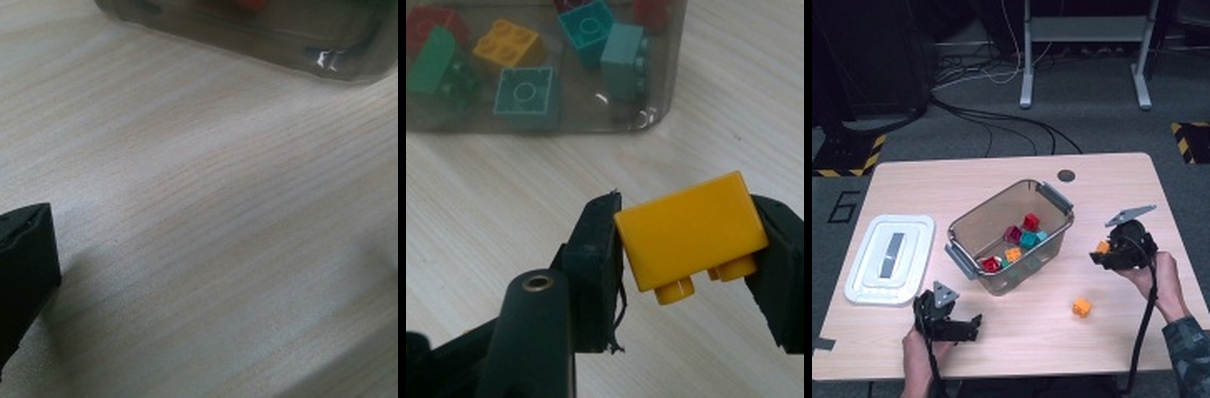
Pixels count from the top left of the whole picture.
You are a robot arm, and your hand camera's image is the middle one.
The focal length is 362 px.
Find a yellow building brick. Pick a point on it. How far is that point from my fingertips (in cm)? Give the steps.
Where the fingertips would meet: at (681, 219), depth ≈ 11.2 cm
Yellow building brick: at (691, 229), depth ≈ 8.4 cm
Forward = object depth − fingertip depth = 8.4 − 11.2 = -2.8 cm
Right of the fingertips ≈ 0.0 cm
Down from the fingertips ≈ 0.1 cm
Total distance = √(forward² + right² + down²) = √((-2.8)² + 0.0² + 0.1²) = 2.8 cm
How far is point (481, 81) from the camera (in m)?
0.174
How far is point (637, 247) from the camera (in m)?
0.084
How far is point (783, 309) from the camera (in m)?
0.076
